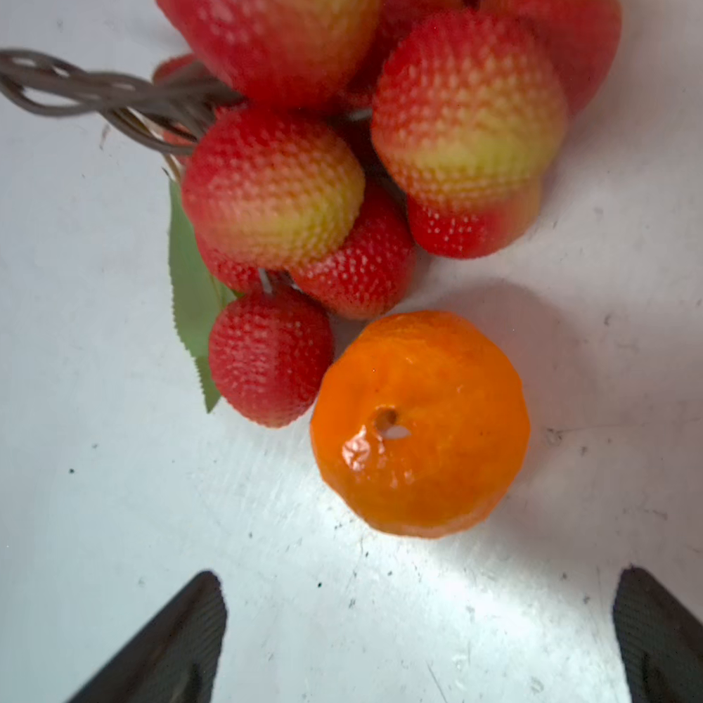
Seen from my wrist camera, is the loose orange at x=419, y=425 above or below my line, and how far, in cm? Tell me briefly. If something is missing from the image, reply "none".
=> Shift 1.8 cm up to line up.
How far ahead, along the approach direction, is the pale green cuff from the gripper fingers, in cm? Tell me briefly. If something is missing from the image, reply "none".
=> none
